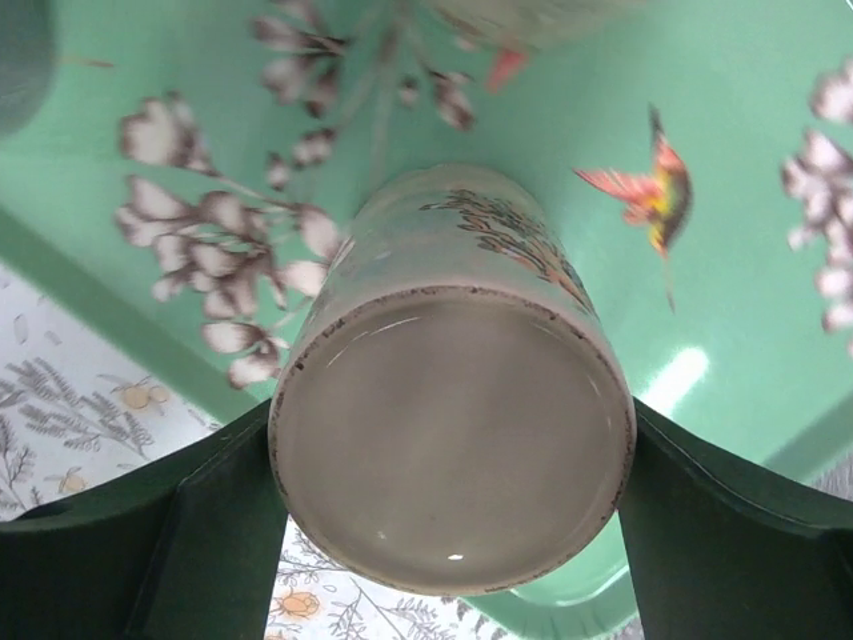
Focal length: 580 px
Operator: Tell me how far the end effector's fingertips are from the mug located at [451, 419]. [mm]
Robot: 44
